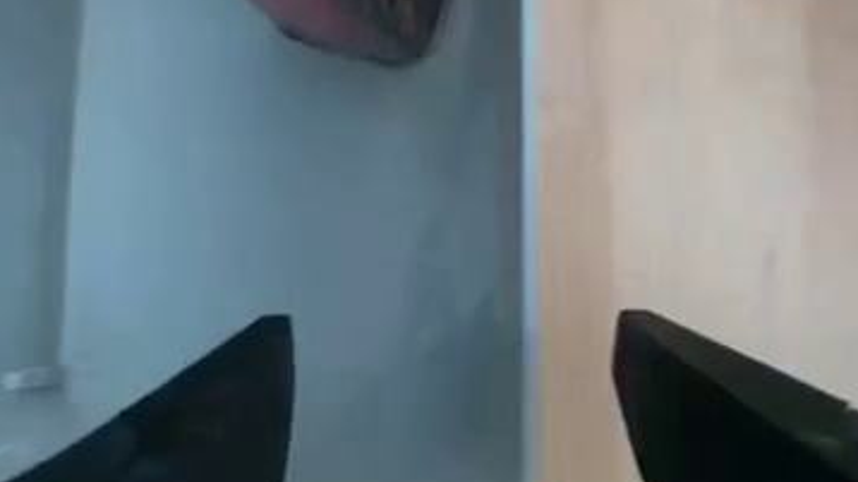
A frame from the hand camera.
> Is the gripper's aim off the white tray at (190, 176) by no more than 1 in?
No.
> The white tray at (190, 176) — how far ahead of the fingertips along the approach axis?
Around 114 mm forward.
